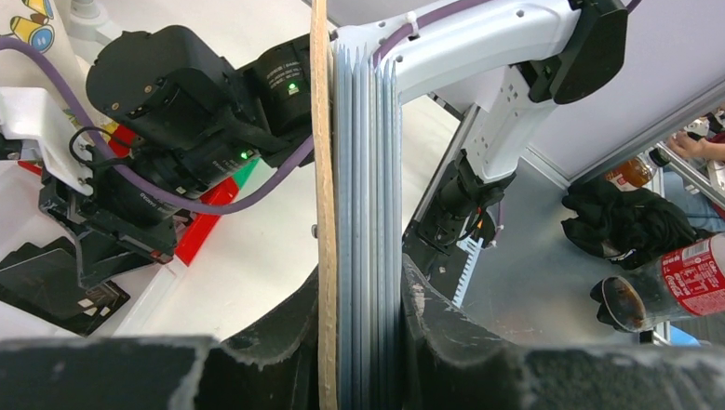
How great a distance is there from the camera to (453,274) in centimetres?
63.8

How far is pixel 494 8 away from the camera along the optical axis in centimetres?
28.6

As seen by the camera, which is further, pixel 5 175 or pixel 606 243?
pixel 606 243

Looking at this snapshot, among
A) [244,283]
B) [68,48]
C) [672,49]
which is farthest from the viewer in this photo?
[672,49]

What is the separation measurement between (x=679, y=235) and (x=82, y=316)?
1009 millimetres

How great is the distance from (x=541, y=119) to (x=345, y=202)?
1.348 ft

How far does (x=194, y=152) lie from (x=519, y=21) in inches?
9.82

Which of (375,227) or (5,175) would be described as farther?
(5,175)

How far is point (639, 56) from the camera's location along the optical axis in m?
0.689

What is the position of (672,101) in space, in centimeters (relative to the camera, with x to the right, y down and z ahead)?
(56.3, -18.8, 71.2)

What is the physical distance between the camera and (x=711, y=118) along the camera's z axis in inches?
45.06

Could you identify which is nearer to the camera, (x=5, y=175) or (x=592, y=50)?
(x=592, y=50)

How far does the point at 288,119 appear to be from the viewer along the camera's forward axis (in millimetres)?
280

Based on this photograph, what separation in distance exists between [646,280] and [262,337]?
0.786 meters

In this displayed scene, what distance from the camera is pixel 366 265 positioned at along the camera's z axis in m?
0.094

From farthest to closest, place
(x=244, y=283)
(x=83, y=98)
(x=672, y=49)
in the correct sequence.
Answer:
(x=672, y=49), (x=244, y=283), (x=83, y=98)

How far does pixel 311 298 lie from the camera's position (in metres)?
0.099

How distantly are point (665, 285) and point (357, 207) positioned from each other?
0.729 m

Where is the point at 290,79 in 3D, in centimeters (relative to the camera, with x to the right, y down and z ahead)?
(-5.1, -8.9, 28.7)

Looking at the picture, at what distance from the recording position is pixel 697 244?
0.599 m

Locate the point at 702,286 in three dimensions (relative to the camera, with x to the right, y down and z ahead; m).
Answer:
(0.501, 0.121, 0.574)

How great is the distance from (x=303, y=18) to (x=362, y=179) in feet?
2.603

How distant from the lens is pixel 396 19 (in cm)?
29.8
